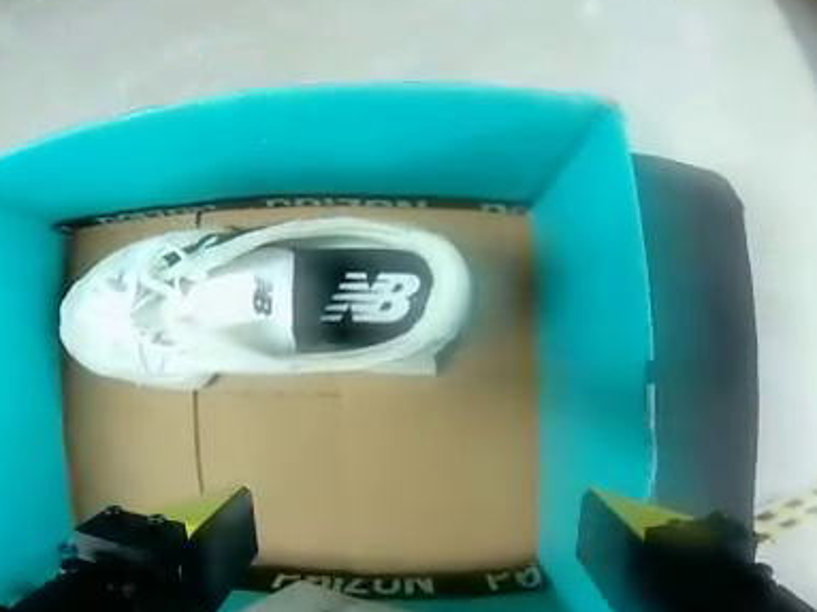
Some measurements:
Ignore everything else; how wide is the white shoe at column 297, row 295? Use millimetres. 76 millimetres or so.
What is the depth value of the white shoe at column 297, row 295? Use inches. Roughly 9.2 inches.
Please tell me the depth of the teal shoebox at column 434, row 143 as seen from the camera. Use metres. Roughly 0.222 metres from the viewpoint.
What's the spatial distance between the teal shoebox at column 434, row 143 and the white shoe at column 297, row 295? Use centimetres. Estimated: 10.8 centimetres.
